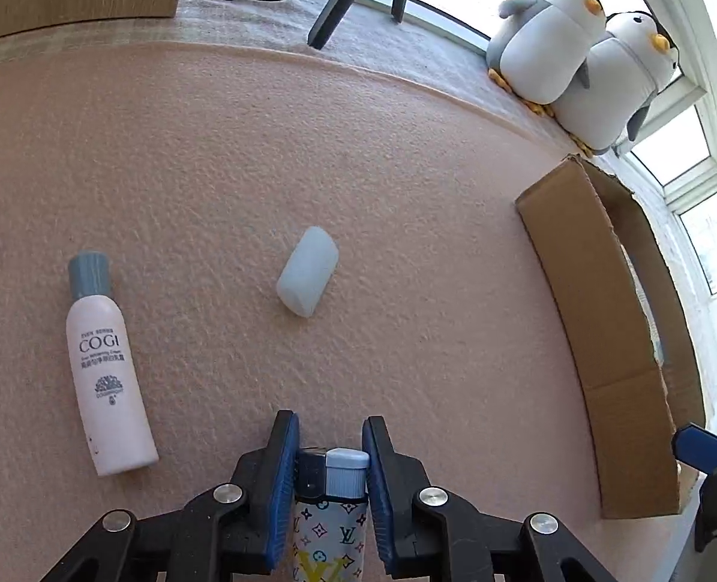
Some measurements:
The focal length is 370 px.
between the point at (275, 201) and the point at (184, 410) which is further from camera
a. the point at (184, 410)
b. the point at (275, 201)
b.

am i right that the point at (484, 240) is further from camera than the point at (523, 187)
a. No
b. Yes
a.

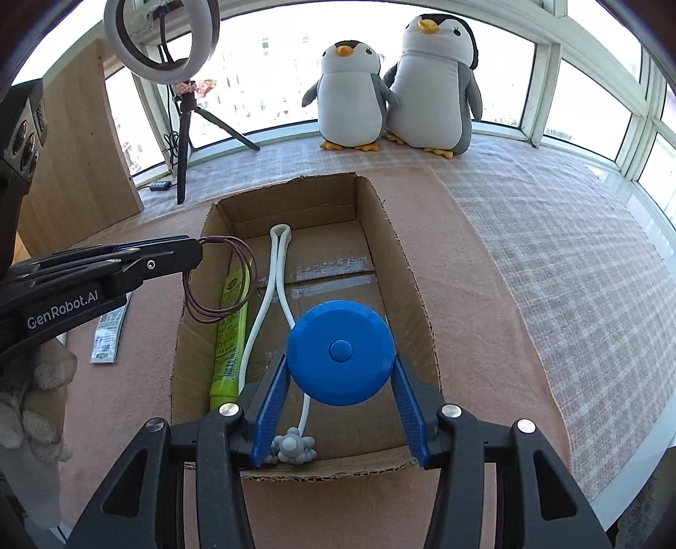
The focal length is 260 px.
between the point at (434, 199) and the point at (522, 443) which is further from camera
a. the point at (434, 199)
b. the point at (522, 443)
a.

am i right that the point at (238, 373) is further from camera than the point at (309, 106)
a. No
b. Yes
a.

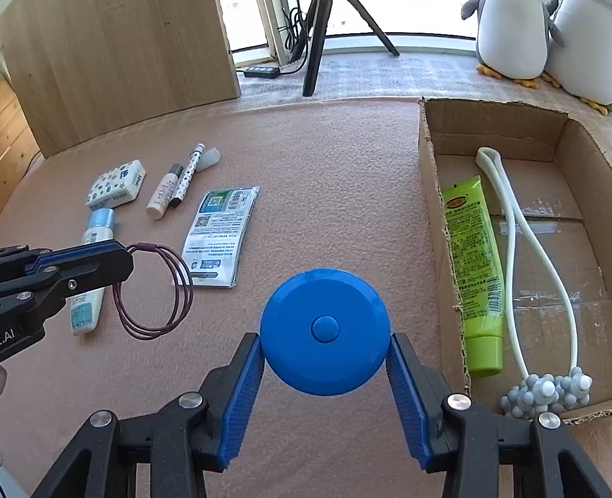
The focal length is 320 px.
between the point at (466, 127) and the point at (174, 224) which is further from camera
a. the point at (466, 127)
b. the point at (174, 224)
b.

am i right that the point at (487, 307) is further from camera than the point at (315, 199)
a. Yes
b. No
b.

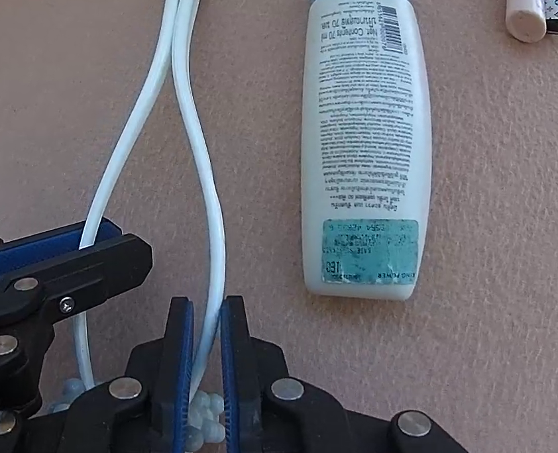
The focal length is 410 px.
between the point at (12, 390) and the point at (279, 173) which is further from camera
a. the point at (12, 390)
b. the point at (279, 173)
b.

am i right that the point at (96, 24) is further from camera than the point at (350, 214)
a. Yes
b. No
a.

